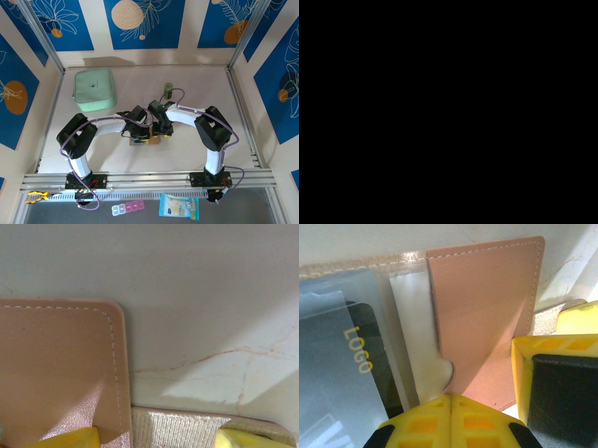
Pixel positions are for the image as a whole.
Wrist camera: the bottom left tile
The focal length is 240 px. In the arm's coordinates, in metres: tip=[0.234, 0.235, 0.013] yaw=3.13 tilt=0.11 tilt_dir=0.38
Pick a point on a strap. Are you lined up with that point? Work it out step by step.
Strap: at (175, 432)
Going straight down, the gripper lands at: (159, 436)
Error right in the picture: about 0.007 m
Error up in the picture: about 0.003 m
Picture right, in the arm's axes = (cos(yaw), sin(yaw)) = (cos(3.13), sin(3.13)) = (-1.000, 0.012)
Picture up, in the arm's axes = (-sin(yaw), cos(yaw)) = (-0.012, -1.000)
Move = error right * picture right + error up * picture up = 0.007 * (-1.000, 0.012) + 0.003 * (-0.012, -1.000) = (-0.007, -0.003) m
Target = tip + move = (0.234, 0.235) + (-0.007, -0.003) = (0.227, 0.232) m
Length of the move = sqrt((-0.007)^2 + (-0.003)^2) = 0.008 m
Lined up (within 0.02 m)? 0.008 < 0.02, so yes
